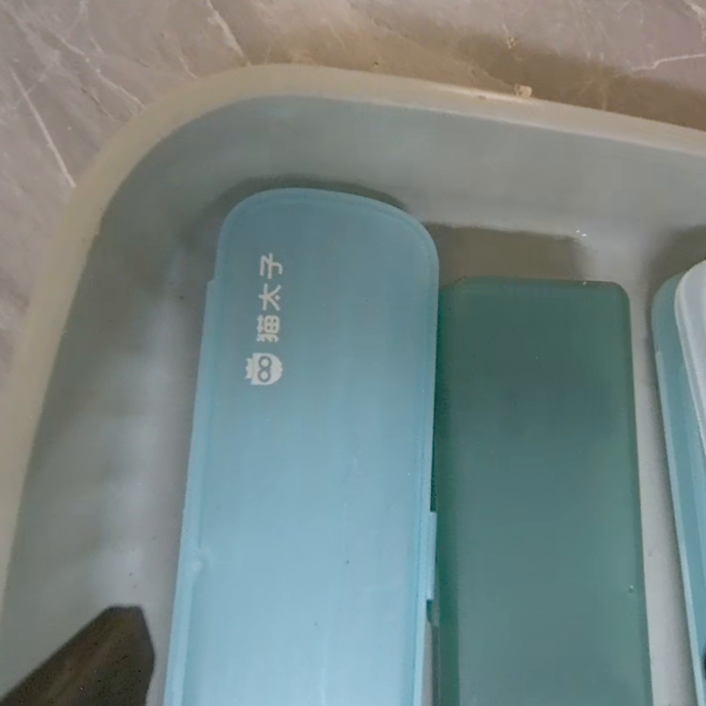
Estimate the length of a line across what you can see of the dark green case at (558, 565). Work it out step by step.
Physical span ≈ 7.1 cm
Opposite edges: (437, 567), (641, 565)
Apparent span = √((641 − 437)² + (567 − 565)²) = 204 px
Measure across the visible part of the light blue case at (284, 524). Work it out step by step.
Physical span ≈ 7.6 cm
Opposite edges: (183, 518), (433, 535)
Apparent span = √((433 − 183)² + (535 − 518)²) = 251 px
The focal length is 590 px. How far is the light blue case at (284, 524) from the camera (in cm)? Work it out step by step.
Distance = focal length × physical span / apparent span = 590 × 7.6 / 251 = 17.9 cm
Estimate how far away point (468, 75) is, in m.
0.244
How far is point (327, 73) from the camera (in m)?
0.161
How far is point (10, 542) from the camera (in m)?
0.126
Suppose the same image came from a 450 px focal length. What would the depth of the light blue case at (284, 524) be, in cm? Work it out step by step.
Distance = focal length × physical span / apparent span = 450 × 7.6 / 251 = 13.6 cm
